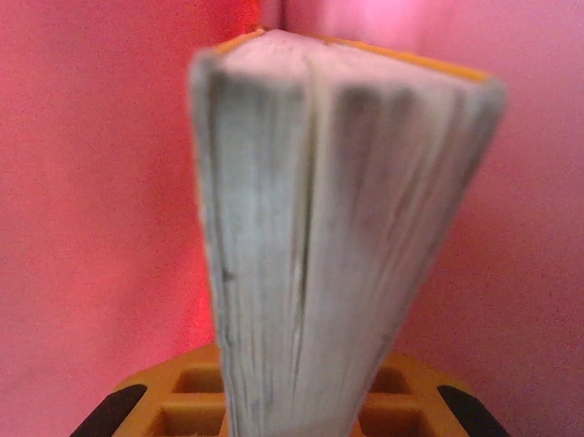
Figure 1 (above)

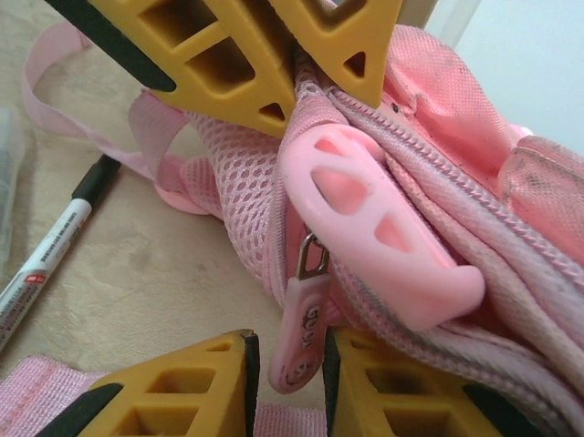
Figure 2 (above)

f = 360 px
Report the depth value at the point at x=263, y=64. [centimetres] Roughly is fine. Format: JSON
{"estimate_cm": 7}
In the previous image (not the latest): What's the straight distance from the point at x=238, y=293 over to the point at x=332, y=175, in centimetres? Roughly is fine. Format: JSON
{"estimate_cm": 2}
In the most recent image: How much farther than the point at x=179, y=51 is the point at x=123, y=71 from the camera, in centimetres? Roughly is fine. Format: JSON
{"estimate_cm": 25}
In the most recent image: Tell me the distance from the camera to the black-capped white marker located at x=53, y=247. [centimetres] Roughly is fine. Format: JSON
{"estimate_cm": 16}
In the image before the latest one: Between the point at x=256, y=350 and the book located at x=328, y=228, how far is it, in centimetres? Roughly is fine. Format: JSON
{"estimate_cm": 2}
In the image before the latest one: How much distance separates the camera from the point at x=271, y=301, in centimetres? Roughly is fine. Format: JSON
{"estimate_cm": 5}
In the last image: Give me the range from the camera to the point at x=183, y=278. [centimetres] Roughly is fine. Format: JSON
{"estimate_cm": 17}
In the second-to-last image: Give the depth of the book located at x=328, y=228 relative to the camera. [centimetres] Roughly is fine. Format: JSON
{"estimate_cm": 5}
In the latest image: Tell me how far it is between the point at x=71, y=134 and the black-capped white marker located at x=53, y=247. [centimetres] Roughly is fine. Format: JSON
{"estimate_cm": 10}
